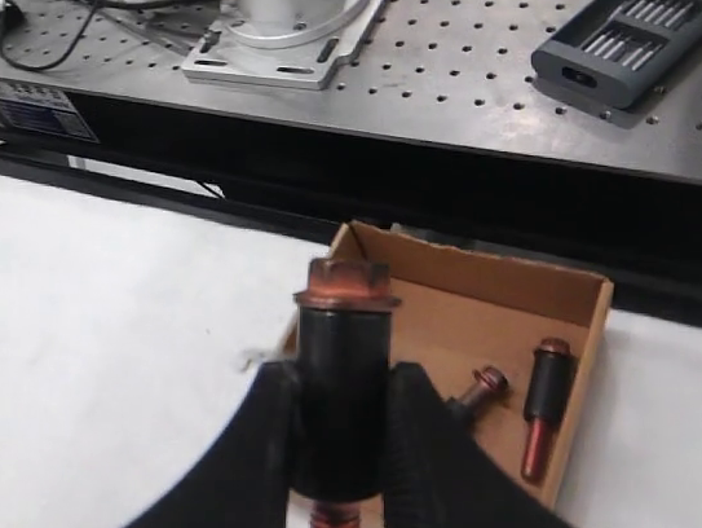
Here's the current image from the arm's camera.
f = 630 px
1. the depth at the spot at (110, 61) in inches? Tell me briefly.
About 20.6 inches from the camera.
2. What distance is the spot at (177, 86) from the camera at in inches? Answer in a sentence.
I'd say 19.0 inches.
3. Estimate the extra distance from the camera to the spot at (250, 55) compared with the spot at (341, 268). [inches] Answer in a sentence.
My estimate is 14.1 inches.
